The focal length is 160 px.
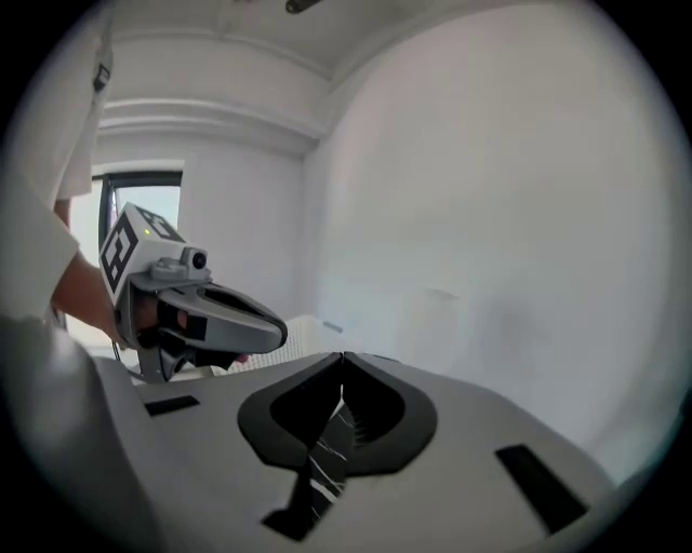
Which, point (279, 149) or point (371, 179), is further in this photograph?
point (279, 149)

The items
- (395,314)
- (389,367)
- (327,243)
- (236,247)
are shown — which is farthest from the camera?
(236,247)

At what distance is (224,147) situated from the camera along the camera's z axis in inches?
38.42

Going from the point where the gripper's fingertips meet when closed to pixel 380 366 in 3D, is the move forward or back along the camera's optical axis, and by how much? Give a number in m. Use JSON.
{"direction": "back", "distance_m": 0.020}

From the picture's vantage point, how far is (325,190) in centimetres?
107.9

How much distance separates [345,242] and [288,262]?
0.877 meters

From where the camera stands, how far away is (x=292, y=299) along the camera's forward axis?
1667 millimetres

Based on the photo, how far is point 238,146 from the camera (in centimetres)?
104.3

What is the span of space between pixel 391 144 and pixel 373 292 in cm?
73.3

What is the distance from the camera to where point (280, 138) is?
1084 mm

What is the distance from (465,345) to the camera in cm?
47.1

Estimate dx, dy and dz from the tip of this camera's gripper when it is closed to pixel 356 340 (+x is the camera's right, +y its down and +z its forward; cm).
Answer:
(3.5, 14.1, 35.2)

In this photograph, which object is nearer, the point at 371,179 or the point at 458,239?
the point at 458,239

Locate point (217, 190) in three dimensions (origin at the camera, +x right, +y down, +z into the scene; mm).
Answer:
(-1070, -701, 1061)

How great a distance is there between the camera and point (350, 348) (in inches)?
18.56

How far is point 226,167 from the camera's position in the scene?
1047 millimetres

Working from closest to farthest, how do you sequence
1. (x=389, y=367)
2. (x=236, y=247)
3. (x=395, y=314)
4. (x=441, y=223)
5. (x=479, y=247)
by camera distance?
(x=389, y=367)
(x=479, y=247)
(x=441, y=223)
(x=395, y=314)
(x=236, y=247)

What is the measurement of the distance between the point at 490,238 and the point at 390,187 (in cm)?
46.6

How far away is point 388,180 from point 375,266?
41.0 cm

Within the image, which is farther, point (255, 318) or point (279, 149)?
point (279, 149)

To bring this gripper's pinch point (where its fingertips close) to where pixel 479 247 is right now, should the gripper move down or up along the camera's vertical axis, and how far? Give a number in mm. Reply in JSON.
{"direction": "up", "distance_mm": 139}

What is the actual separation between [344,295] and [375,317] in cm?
25.7

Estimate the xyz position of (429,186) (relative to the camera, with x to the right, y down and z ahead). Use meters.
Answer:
(0.320, -0.341, 0.545)

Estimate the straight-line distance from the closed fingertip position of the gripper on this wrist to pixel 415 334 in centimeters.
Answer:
33.0

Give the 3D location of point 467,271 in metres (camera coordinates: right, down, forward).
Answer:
(0.398, -0.010, 0.466)

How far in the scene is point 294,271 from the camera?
158.0 cm

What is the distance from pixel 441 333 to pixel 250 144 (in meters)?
1.833
